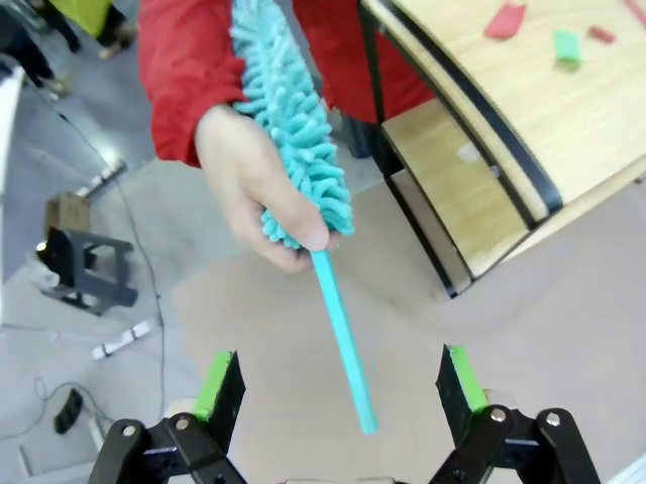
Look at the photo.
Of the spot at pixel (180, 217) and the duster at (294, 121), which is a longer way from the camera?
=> the spot at pixel (180, 217)
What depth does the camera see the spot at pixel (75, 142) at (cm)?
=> approximately 204.0cm
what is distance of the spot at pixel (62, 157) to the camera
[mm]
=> approximately 2028mm
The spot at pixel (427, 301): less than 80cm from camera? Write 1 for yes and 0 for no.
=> 1
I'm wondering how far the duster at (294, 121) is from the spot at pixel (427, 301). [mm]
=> approximately 337mm
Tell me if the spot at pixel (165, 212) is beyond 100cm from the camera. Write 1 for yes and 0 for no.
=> 1
